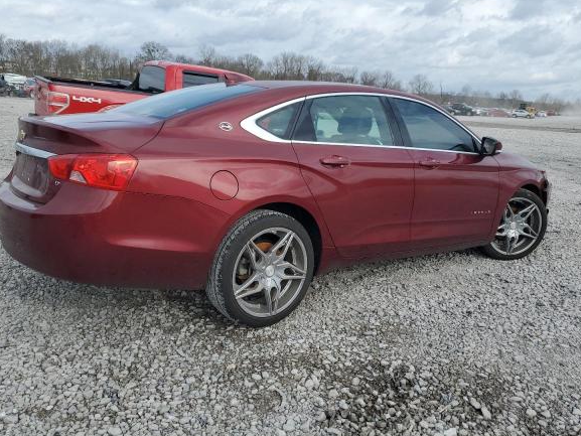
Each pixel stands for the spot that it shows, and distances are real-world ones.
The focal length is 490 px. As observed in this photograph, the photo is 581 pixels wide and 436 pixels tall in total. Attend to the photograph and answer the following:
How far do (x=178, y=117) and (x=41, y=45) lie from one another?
8779cm

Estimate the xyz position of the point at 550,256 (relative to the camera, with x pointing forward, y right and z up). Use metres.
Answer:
(4.91, 2.60, -0.38)

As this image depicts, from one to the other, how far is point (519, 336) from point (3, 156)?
855 cm

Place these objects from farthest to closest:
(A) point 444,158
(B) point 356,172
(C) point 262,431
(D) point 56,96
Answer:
(D) point 56,96
(A) point 444,158
(B) point 356,172
(C) point 262,431

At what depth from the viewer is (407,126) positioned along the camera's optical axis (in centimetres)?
381

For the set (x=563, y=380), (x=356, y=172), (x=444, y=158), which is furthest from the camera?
(x=444, y=158)

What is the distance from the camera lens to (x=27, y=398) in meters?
2.31

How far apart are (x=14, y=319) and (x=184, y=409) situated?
1.40 meters

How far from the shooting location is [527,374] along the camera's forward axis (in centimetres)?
280

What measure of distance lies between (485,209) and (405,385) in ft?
7.39

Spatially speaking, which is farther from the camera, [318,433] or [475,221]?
[475,221]

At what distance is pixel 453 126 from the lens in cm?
421

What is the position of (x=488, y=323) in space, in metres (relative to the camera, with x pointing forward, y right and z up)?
(3.38, 1.37, -0.73)

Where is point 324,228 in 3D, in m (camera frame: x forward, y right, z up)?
(3.24, 0.23, -0.07)

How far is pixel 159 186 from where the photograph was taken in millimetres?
2564

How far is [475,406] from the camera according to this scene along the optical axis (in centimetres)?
248

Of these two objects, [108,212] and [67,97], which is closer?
[108,212]

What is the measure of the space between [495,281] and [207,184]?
275 centimetres

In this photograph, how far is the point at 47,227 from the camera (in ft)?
8.29

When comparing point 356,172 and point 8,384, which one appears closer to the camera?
point 8,384

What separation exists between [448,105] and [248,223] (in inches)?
3234

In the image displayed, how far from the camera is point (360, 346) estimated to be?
2.98 meters

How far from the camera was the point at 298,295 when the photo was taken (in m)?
3.21
